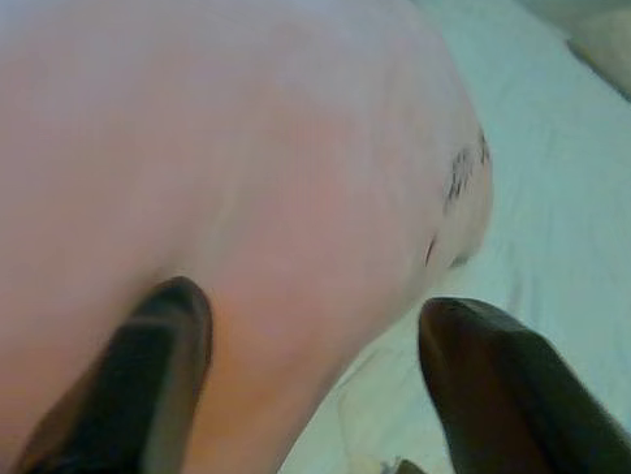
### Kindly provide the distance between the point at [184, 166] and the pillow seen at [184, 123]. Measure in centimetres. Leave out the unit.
1

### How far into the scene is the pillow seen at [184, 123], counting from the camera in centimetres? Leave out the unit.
11

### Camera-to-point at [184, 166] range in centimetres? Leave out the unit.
11

